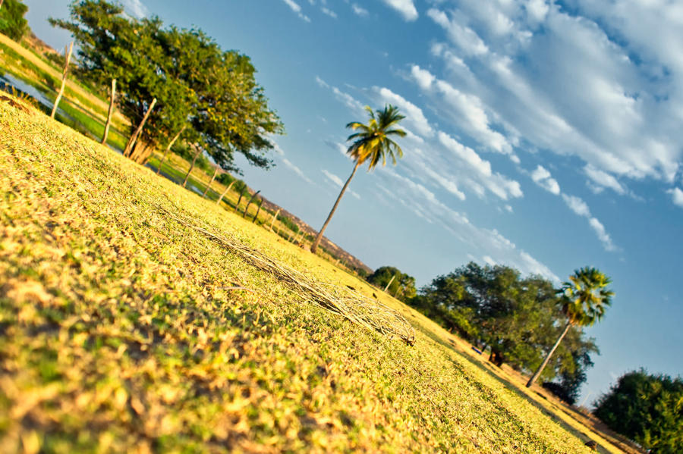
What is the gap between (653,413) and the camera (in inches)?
918

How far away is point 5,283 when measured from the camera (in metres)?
1.95

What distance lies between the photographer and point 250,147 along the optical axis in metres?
21.3

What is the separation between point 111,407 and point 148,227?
393cm

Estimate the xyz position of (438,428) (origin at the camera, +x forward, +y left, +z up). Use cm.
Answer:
(364, -118, -245)

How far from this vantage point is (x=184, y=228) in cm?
600

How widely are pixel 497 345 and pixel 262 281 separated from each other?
88.7ft

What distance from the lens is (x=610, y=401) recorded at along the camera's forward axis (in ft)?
96.1

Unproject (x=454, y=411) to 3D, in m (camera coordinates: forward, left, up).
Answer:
(4.74, -1.79, -2.92)

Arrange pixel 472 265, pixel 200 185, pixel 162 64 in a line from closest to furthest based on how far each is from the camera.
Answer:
pixel 162 64 → pixel 200 185 → pixel 472 265

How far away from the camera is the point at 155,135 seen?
1617cm

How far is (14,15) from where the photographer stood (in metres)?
38.6

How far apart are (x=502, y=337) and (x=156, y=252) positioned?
28.9 m

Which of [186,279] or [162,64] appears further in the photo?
[162,64]

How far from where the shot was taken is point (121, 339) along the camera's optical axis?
6.49 feet

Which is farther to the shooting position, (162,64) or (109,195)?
(162,64)

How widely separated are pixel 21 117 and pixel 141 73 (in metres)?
8.19

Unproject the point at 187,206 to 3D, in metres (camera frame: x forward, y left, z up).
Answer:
(8.79, 4.51, 0.60)

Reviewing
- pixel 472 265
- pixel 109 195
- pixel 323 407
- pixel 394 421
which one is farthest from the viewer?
pixel 472 265

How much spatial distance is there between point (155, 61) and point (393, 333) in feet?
58.4

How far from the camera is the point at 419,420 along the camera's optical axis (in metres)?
3.48

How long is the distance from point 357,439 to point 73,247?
3.14 metres

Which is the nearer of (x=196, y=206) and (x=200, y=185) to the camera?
(x=196, y=206)
